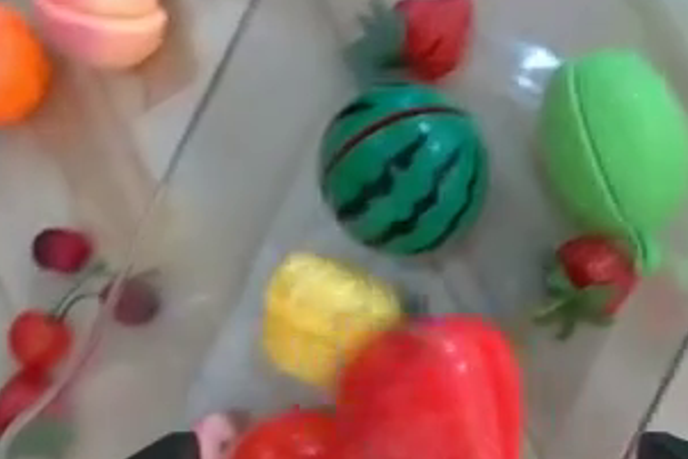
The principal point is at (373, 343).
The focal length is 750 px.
What is the position of the striped watermelon expressed in the camera frame? Axes: x right, y down, z forward. Answer in metres.

[0.011, -0.058, 0.256]

